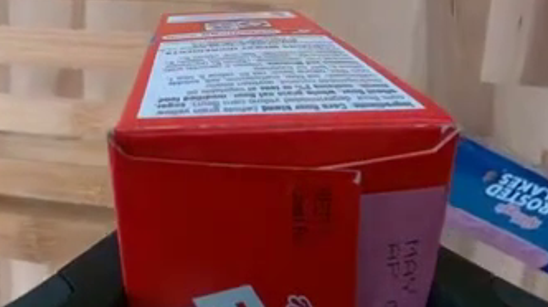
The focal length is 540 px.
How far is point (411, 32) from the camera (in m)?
0.342
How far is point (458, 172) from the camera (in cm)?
23.1
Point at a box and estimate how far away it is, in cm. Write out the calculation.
Position in the image: (283, 226)
Edges: (118, 221), (443, 221)
Size in pixels = 443 - 118 = 325 px
Actual size ~ 4.1 cm
Depth = focal length * actual size / size in pixels = 540 * 4.1 / 325 = 6.8 cm
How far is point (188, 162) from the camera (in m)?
0.064
